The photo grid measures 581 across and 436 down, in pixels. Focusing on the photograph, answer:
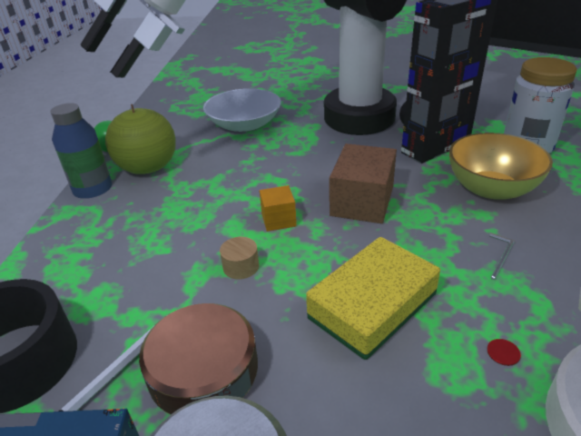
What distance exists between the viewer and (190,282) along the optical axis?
1.502ft

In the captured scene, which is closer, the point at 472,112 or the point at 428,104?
the point at 428,104

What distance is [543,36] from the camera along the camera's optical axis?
2.193 ft

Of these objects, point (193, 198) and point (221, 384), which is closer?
point (221, 384)

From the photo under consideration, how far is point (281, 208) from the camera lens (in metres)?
0.500

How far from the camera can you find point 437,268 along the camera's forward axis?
41.2cm

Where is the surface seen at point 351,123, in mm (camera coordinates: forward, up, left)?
(664, 128, -84)

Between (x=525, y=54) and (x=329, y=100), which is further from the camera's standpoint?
(x=525, y=54)

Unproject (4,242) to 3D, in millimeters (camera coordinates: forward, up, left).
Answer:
(1950, -97, 1150)

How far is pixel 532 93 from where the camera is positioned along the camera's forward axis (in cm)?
56.0

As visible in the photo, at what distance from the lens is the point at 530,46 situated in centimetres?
68.5

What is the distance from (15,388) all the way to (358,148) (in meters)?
0.390

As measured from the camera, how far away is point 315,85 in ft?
2.706

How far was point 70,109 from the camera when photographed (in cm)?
53.6

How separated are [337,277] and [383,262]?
4.4 centimetres

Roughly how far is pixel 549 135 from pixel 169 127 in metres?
0.461

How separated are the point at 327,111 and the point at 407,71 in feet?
0.836
